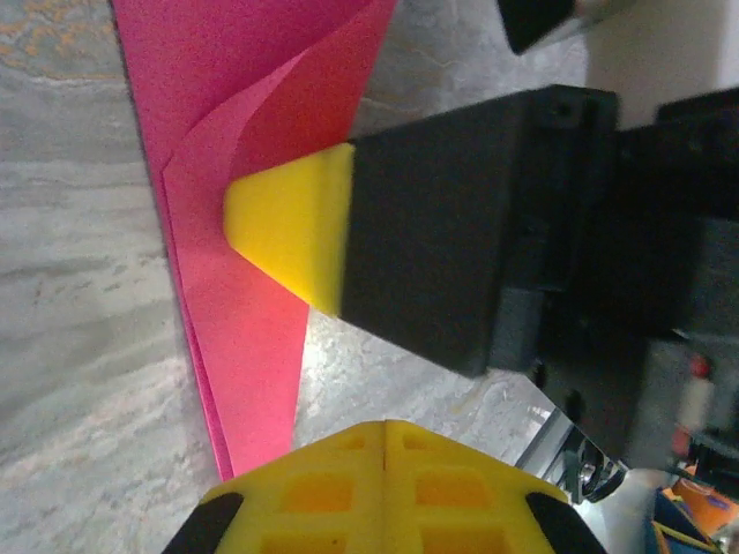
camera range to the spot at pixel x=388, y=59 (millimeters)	145
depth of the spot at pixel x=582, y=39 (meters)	0.24
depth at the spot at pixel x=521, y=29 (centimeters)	13
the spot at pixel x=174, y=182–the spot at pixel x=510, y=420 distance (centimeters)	23
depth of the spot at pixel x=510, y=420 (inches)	10
